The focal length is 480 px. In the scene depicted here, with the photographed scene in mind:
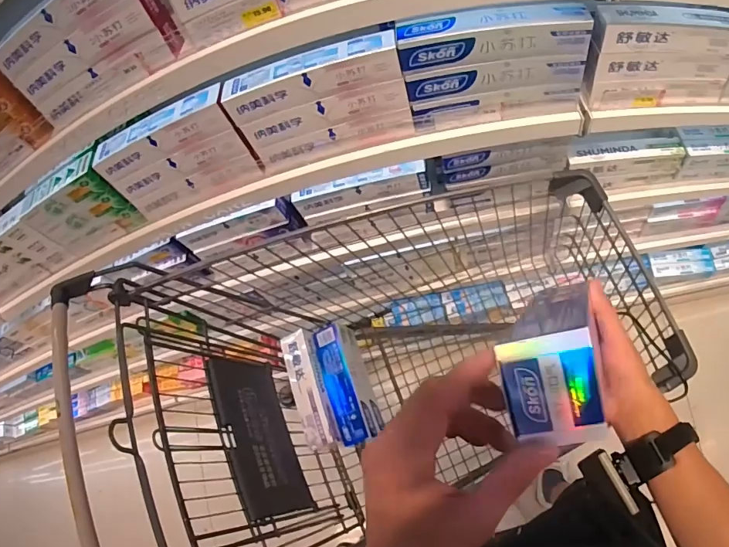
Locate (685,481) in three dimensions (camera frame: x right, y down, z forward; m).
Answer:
(0.252, 0.165, 0.290)

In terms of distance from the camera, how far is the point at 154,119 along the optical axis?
57.1cm

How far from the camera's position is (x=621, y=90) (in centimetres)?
56.8

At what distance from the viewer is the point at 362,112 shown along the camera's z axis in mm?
604

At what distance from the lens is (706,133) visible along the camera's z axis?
2.276ft

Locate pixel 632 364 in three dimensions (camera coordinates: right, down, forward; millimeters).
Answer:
(221, 72, 344)

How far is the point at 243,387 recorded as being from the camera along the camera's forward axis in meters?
0.753

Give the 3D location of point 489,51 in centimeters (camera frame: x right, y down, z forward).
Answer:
(12.9, -27.2, 51.9)

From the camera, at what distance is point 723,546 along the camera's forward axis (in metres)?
0.244

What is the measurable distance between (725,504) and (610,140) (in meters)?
0.669

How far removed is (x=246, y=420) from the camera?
710 mm

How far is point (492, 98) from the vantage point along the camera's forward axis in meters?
0.593

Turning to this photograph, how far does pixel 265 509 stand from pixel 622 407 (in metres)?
0.524

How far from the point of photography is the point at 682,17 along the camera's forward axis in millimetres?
451
